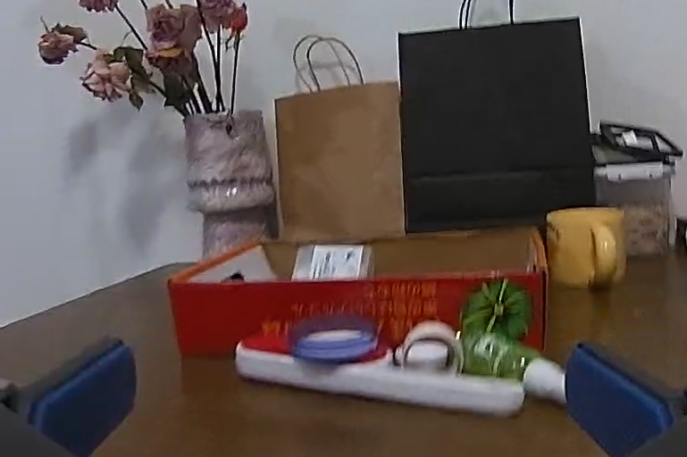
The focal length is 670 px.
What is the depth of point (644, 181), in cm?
82.6
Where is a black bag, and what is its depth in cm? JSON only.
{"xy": [497, 147], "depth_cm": 87.2}
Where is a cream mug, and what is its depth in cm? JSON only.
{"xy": [586, 236], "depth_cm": 71.7}
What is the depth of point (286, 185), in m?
1.036
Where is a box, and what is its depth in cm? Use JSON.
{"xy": [224, 301], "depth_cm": 57.0}
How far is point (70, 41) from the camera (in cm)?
99.5
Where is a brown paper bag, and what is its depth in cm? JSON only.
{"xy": [339, 136], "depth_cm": 98.7}
